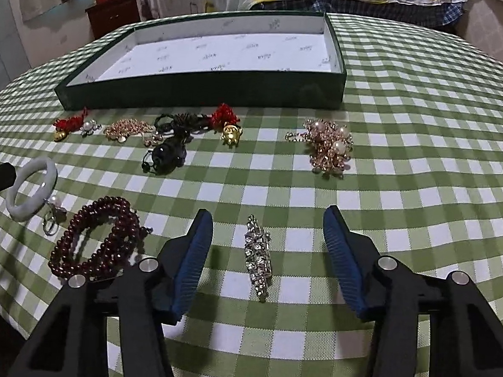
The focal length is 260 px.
Tell me the distance from the camera to the crystal brooch at pixel (x=258, y=254). [centimeters] Tell me briefly.
Its depth is about 13 cm.
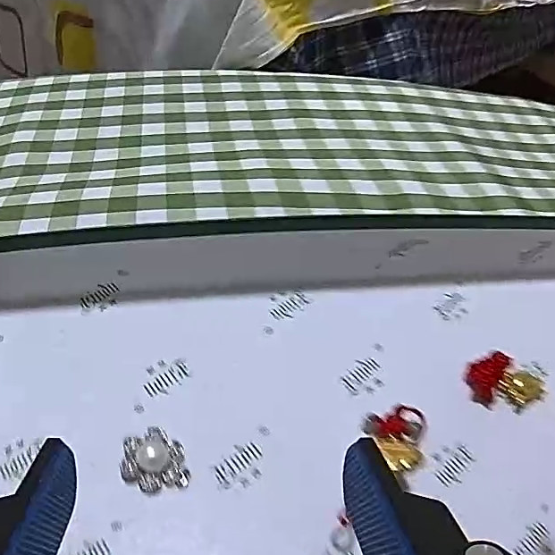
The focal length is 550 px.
Tell me the distance from the camera to the white tray at pixel (x=299, y=264). [centimeters] Tell me briefly.
Its depth is about 22 cm.
